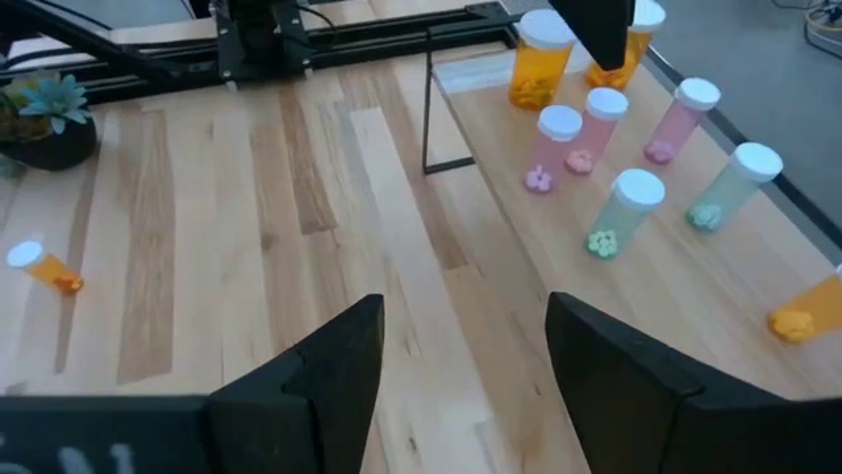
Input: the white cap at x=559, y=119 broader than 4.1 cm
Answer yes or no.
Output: no
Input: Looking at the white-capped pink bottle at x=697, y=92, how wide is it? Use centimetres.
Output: 2.4 cm
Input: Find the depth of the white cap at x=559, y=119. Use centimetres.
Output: 26.8 cm
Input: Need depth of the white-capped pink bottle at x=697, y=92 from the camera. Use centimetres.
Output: 28.7 cm
